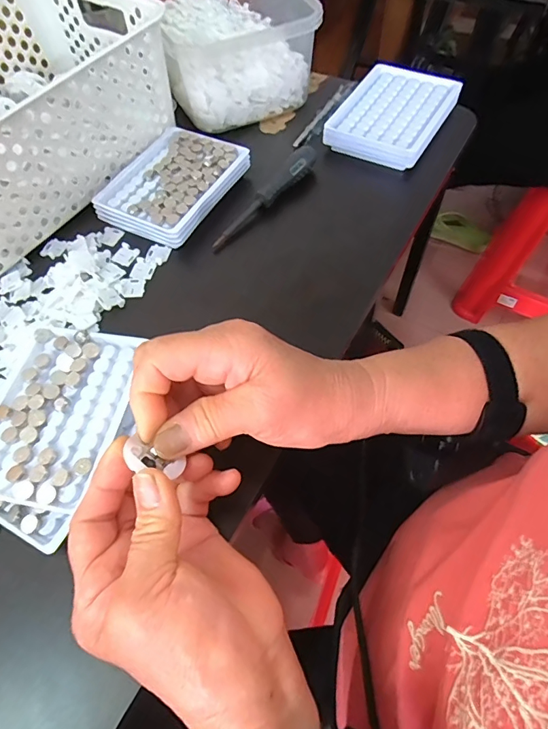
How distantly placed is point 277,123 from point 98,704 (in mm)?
526

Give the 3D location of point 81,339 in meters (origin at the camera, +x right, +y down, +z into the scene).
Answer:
(-0.148, -0.019, 0.330)

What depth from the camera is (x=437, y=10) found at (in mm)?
671

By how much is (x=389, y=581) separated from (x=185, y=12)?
0.637 m

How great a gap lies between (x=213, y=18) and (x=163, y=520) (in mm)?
578

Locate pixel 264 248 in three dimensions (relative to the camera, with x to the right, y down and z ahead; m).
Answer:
(-0.009, -0.108, 0.401)

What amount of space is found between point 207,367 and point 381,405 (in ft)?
0.328

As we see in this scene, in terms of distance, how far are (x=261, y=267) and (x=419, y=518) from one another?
24.6cm

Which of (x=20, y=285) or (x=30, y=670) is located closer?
(x=30, y=670)

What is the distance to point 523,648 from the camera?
0.189 m

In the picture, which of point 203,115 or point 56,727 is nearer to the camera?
point 56,727

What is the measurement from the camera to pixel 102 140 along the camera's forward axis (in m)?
0.405

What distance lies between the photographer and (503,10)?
63.1 cm

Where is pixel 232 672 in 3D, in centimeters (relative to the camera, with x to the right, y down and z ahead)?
(-1.7, 13.0, 18.1)

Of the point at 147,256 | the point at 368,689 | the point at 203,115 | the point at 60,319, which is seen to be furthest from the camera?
the point at 203,115

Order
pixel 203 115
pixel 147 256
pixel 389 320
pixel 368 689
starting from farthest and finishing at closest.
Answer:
pixel 389 320
pixel 203 115
pixel 147 256
pixel 368 689

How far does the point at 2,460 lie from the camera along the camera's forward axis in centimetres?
28.8

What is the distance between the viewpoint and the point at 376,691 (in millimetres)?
256

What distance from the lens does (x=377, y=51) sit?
1298 millimetres

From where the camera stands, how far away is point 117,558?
8.35 inches

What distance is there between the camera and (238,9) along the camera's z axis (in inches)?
21.00

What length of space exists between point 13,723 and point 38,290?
0.302m

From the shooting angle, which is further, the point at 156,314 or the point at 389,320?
the point at 389,320
